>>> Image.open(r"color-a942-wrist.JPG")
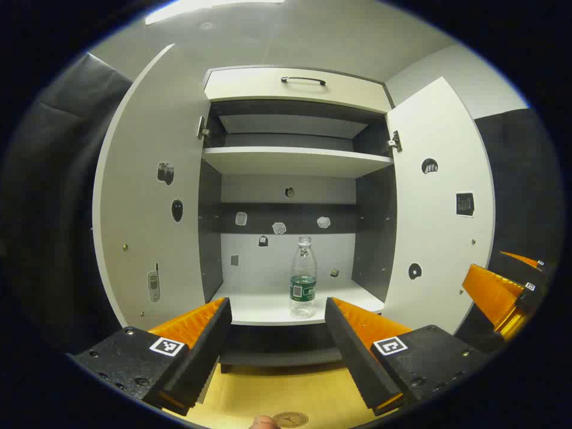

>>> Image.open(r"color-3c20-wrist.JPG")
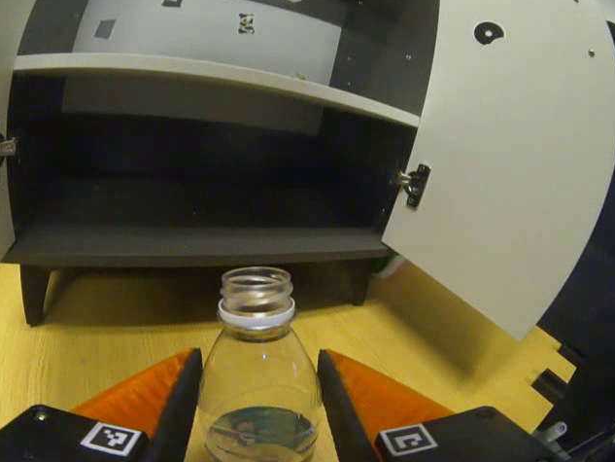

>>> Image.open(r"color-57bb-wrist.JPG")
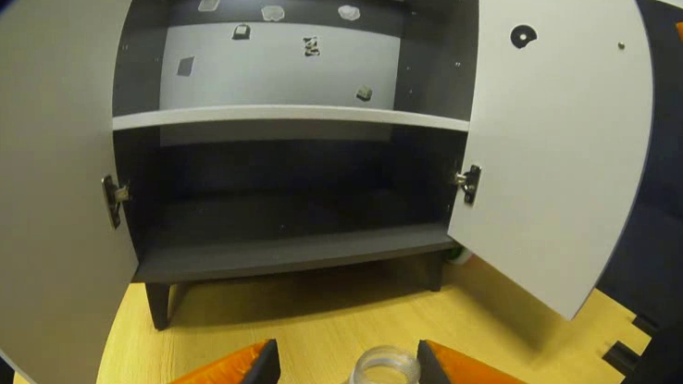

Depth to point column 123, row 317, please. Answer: 32.1 cm
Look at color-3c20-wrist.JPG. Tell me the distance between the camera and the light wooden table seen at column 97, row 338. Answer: 26.0 cm
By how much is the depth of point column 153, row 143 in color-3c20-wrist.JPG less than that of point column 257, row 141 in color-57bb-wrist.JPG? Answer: 9.5 cm
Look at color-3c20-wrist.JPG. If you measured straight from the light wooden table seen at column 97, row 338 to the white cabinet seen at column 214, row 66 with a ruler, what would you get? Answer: 33.3 cm
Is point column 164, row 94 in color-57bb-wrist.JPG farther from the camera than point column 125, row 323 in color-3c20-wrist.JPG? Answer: Yes
